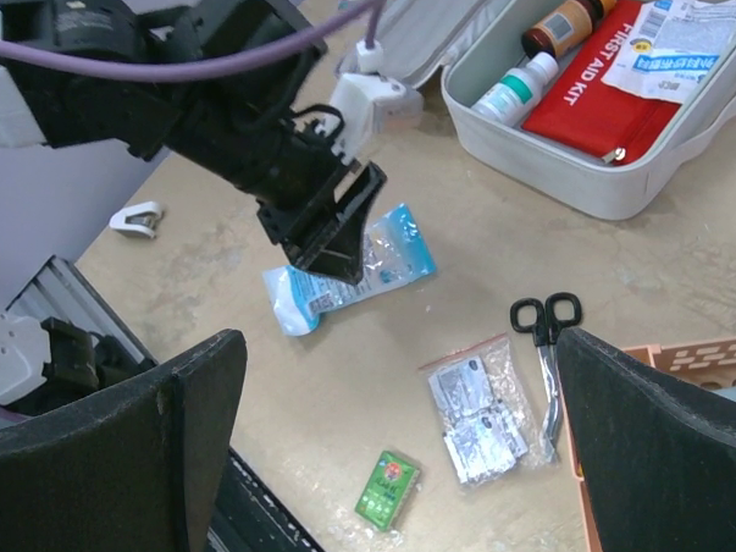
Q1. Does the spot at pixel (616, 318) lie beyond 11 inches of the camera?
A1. Yes.

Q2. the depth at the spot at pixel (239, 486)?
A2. The estimated depth of the spot at pixel (239, 486) from the camera is 20.7 inches.

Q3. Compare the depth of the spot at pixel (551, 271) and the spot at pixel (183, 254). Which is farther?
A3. Depth comparison of the spot at pixel (551, 271) and the spot at pixel (183, 254): the farther is the spot at pixel (183, 254).

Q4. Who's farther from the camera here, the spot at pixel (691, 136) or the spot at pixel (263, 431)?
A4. Ranking the spot at pixel (691, 136) and the spot at pixel (263, 431) by depth, the farther comes out as the spot at pixel (263, 431).

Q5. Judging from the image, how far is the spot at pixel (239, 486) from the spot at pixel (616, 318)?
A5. Going straight from the spot at pixel (239, 486) to the spot at pixel (616, 318) covers 15.3 inches.

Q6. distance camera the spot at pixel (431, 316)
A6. The depth of the spot at pixel (431, 316) is 20.4 inches.

